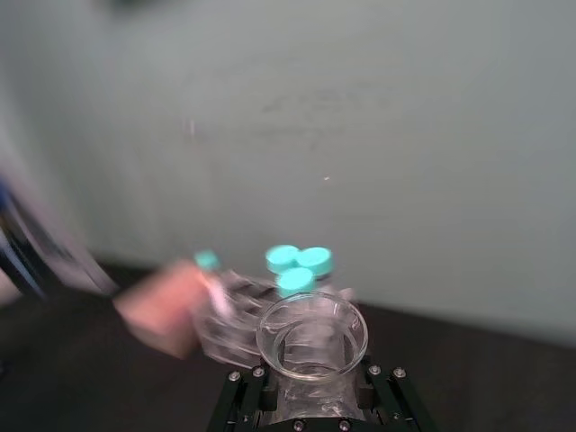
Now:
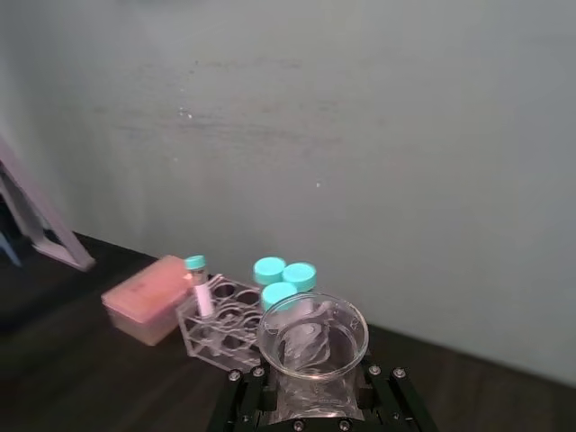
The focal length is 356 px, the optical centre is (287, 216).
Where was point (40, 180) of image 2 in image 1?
[58, 208]
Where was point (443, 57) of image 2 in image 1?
[441, 28]
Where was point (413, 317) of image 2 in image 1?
[442, 305]
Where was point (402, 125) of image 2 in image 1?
[407, 105]
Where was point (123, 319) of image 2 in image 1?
[141, 327]
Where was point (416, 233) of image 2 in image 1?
[434, 216]
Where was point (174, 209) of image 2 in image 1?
[187, 221]
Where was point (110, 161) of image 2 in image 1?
[121, 181]
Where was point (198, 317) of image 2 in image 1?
[215, 317]
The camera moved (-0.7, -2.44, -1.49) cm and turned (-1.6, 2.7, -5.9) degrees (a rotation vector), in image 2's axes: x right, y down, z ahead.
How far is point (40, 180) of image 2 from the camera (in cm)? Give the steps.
Same point in image 1: (58, 208)
Lens distortion: small
With the camera's turn undone = (58, 208) rotated by (1.6, -2.7, 5.9) degrees = (36, 172)
Parallax in y = 172 − 180 = -8 px, too small to triangulate
Depth ≈ 135.9 cm
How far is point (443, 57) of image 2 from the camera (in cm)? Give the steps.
Same point in image 1: (441, 28)
Lens distortion: small
With the camera's turn undone = (441, 28) rotated by (1.6, -2.7, 5.9) degrees = (442, 35)
Parallax in y = 35 − 57 = -22 px
Pixels from centre = 35 − 216 = -181 px
Depth = (focal length × move down − pixels from centre × move ahead) / parallax = (356 × (-2.44) − (-181) × (-1.49)) / (-22) = (-868.64 − 269.69) / (-22) = -1138.33 / (-22) = 51.7 cm
